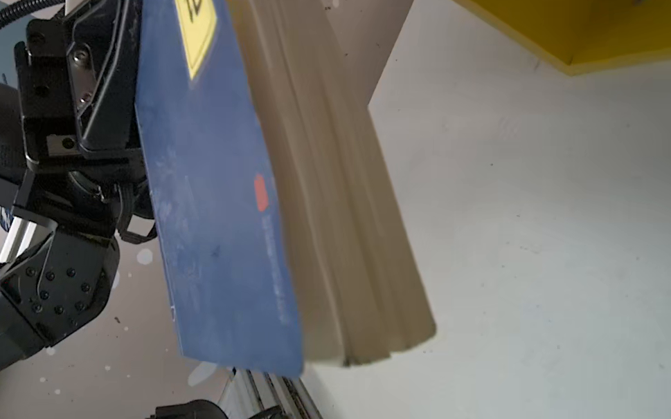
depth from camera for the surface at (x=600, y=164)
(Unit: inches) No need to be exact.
13 inches or so.
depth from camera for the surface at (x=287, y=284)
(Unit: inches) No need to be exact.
4 inches or so.
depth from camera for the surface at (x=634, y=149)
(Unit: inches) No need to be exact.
12 inches or so.
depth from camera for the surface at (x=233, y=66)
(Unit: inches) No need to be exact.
4 inches or so.
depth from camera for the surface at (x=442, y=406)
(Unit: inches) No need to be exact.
14 inches or so.
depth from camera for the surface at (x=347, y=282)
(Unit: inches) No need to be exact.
4 inches or so.
